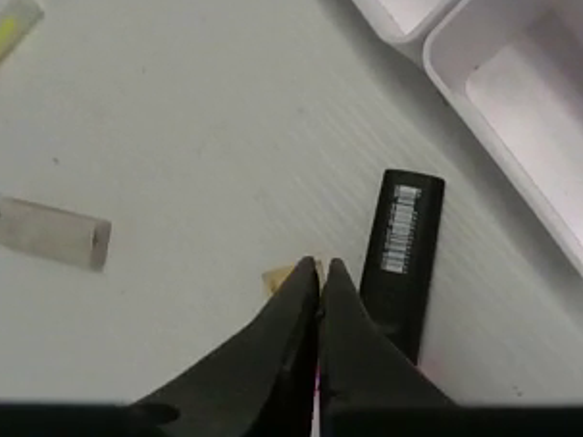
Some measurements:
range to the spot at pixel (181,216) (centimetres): 33
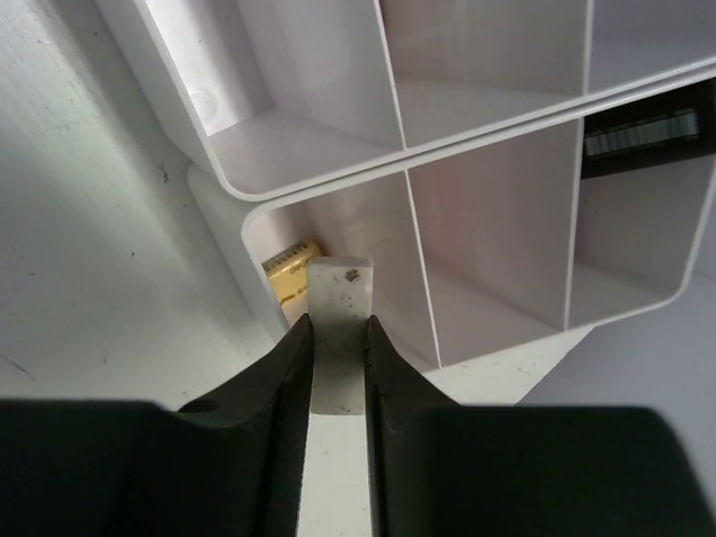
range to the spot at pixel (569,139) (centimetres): 14
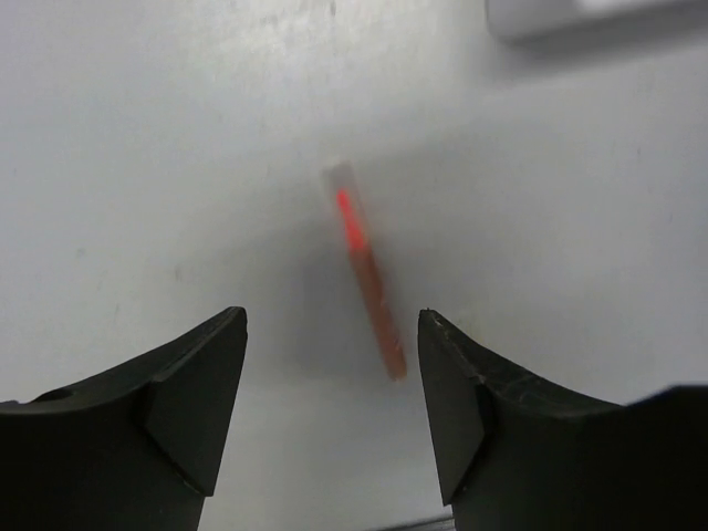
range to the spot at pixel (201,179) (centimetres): 20
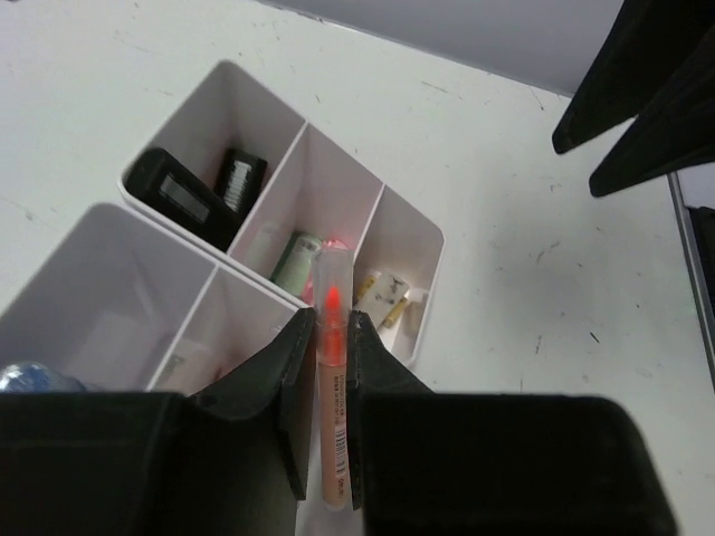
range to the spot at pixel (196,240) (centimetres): 18
